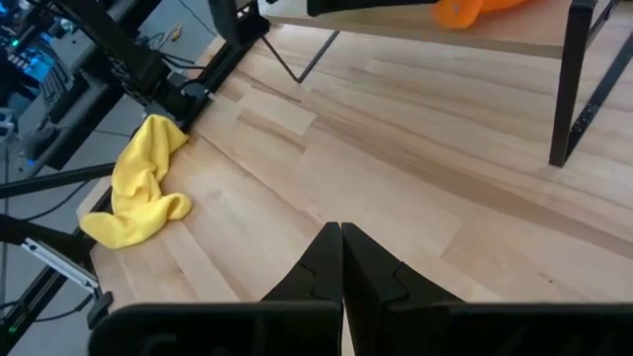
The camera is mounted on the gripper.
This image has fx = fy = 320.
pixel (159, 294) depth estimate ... 501 millimetres
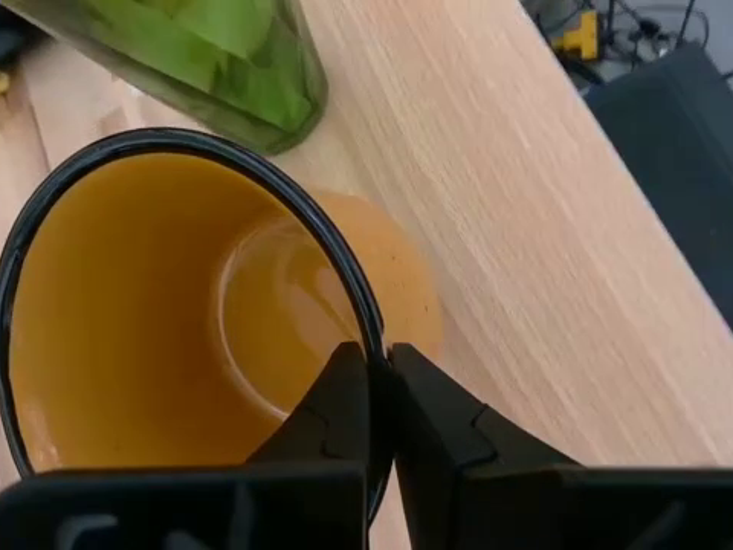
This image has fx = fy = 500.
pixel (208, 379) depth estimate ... 159 millimetres
